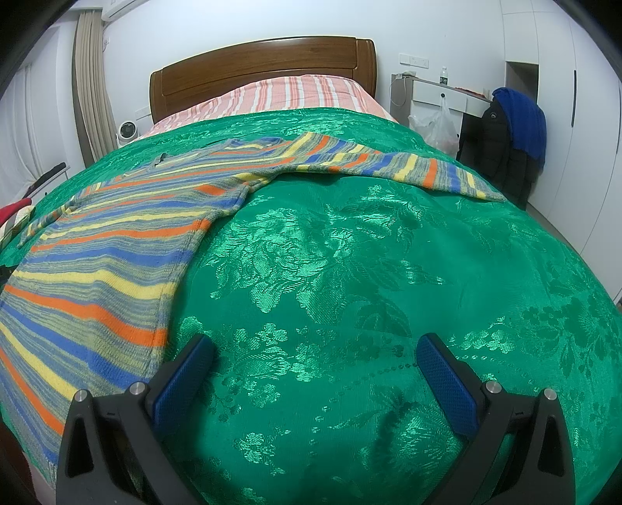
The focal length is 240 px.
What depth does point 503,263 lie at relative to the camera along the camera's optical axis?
4.76 inches

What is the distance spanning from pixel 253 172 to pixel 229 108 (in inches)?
53.21

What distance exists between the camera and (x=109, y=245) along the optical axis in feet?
0.458

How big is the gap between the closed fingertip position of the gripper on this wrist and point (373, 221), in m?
0.092

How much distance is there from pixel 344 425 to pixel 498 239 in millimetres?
154

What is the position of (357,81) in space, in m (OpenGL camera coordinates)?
(0.321, 1.313, -1.325)

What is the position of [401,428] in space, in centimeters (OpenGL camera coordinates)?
(3.5, -6.3, -7.2)

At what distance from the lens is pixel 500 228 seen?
138 millimetres

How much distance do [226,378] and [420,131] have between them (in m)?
1.627

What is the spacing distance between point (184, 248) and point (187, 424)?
10.7 centimetres

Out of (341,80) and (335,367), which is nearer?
(335,367)

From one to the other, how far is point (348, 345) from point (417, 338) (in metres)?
0.036

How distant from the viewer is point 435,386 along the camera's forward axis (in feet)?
0.261

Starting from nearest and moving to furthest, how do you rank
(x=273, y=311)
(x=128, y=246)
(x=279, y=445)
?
(x=279, y=445) < (x=273, y=311) < (x=128, y=246)

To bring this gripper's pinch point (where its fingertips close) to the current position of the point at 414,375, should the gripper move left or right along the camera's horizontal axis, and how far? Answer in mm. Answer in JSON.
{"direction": "right", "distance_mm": 44}

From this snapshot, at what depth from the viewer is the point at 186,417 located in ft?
0.245

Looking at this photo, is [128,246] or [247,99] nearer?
[128,246]

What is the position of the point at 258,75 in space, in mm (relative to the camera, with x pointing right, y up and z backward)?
(-386, 1354, -1288)

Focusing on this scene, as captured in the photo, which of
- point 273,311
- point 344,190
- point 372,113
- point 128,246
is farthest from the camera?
point 372,113

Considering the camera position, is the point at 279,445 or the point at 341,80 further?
the point at 341,80

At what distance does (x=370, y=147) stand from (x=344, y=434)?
1.095ft

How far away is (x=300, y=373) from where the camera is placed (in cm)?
9.3

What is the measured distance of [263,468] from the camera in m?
0.062

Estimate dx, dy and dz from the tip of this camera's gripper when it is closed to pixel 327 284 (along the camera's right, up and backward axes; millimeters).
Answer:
(7, 26, 0)

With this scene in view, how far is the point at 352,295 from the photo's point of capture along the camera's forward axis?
12.5 cm

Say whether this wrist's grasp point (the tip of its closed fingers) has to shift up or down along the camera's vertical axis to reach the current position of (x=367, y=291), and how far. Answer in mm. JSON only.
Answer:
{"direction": "up", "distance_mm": 22}

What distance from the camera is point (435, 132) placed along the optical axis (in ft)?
4.021
